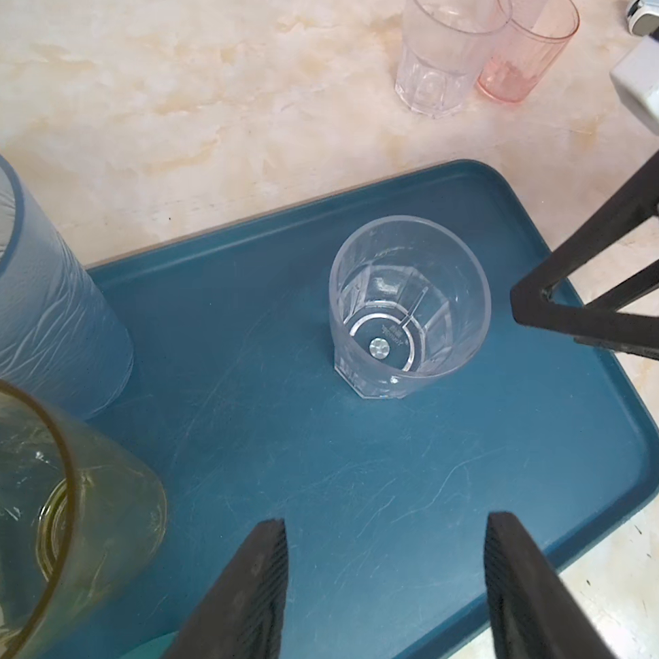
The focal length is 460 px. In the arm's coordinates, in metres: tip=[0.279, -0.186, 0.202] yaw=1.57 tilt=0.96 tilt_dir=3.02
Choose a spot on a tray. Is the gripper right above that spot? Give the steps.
Tray: pixel (532, 435)
Spot straight below the gripper: (320, 542)
Error right in the picture ≈ 0.138 m
Error up in the picture ≈ 0.059 m
Picture right, in the arm's axes = (cos(yaw), sin(yaw)) = (cos(1.57), sin(1.57)) = (0.001, 1.000)
Picture up, in the arm's axes = (-sin(yaw), cos(yaw)) = (-1.000, 0.001)
Move = error right × picture right + error up × picture up = 0.138 × (0.001, 1.000) + 0.059 × (-1.000, 0.001) = (-0.059, 0.138) m
New position = tip + move = (0.279, -0.186) + (-0.059, 0.138) = (0.220, -0.048) m
Distance to move = √((-0.059)² + 0.138²) = 0.150 m
Lined up (within 0.02 m)? 0.150 ≥ 0.02, so no
